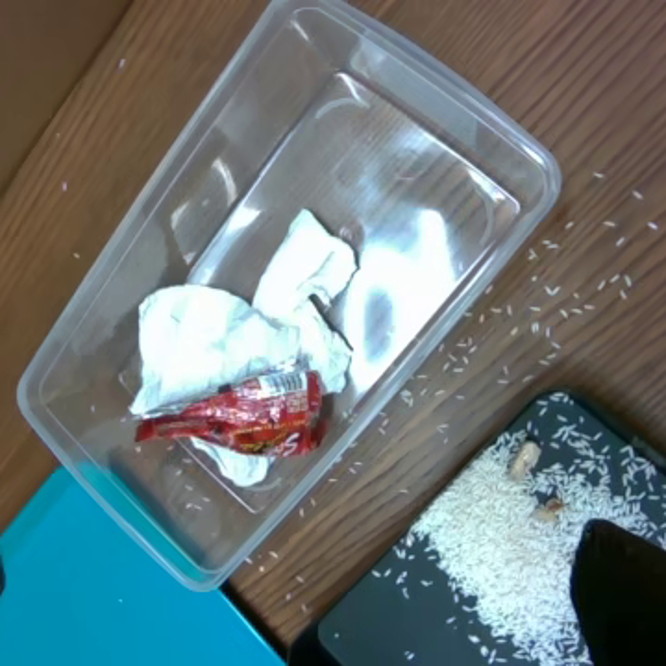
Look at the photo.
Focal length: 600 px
With respect to the gripper tips, the lateral displacement of the red wrapper is 1.9 centimeters left.
To be level with the red wrapper, the gripper must still advance 28.0 centimeters.
